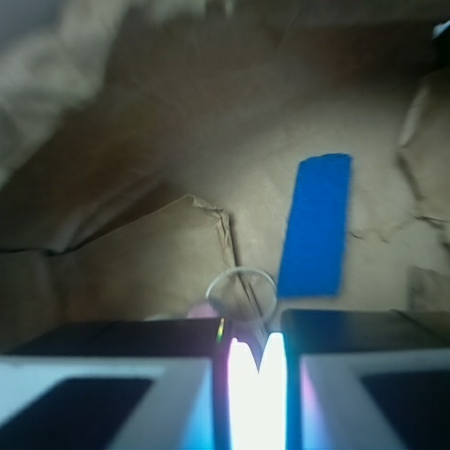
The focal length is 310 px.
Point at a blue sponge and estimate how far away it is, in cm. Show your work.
Pixel: (316, 225)
Endpoints: (307, 296), (326, 155)
Size in the image = sqrt((326 - 307)^2 + (296 - 155)^2) = 142 px
Physical size ≈ 7.5 cm
Distance from the camera = focal length * physical size / size in the image = 310 * 7.5 / 142 = 16.4 cm
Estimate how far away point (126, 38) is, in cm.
8.4
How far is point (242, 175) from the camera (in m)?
0.172
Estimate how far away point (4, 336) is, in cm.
12.2
